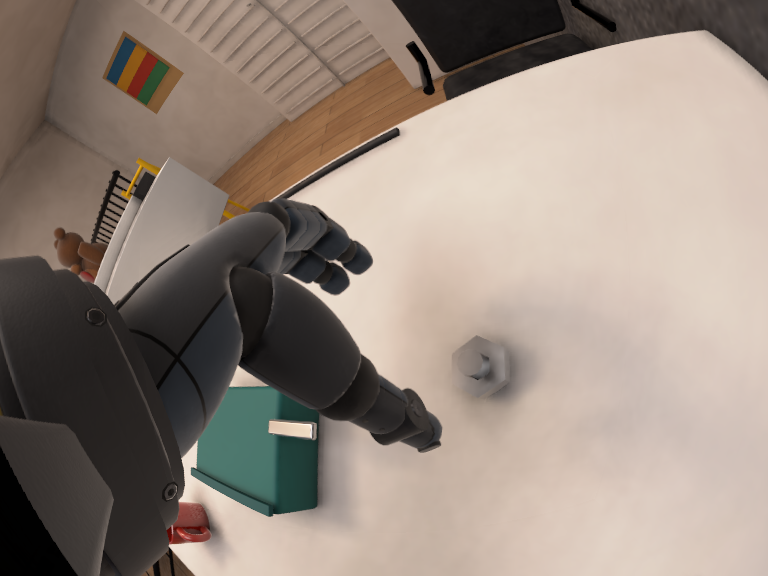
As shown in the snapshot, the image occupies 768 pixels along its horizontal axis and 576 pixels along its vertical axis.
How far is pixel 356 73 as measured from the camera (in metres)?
2.342

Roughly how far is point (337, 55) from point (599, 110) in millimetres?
2723

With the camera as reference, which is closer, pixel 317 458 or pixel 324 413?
pixel 324 413

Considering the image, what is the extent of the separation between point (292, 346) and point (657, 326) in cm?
20.1

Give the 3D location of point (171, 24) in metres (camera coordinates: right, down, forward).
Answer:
(-1.865, -2.313, 1.566)

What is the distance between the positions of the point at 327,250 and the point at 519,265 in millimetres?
137

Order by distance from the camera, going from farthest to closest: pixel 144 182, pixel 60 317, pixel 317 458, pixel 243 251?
pixel 144 182, pixel 317 458, pixel 243 251, pixel 60 317

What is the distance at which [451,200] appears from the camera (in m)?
0.267

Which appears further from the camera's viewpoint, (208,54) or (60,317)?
(208,54)

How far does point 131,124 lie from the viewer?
261.9 cm

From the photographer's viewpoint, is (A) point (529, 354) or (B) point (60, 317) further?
(A) point (529, 354)

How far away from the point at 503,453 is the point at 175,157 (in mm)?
4601

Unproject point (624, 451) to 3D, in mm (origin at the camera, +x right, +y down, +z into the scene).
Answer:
(139, 94, 125)

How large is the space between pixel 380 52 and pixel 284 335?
2909mm

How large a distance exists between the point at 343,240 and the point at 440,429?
10.2 cm

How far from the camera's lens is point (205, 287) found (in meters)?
0.057

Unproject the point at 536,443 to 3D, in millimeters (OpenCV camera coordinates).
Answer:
(93, 95, 159)

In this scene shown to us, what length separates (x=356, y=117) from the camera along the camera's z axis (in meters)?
2.012

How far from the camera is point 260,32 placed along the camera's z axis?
6.126ft

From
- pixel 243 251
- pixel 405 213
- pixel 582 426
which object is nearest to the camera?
pixel 243 251

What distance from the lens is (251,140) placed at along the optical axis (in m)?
3.188

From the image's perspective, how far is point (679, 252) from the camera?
0.458 ft

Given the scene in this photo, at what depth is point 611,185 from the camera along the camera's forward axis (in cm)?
18.3
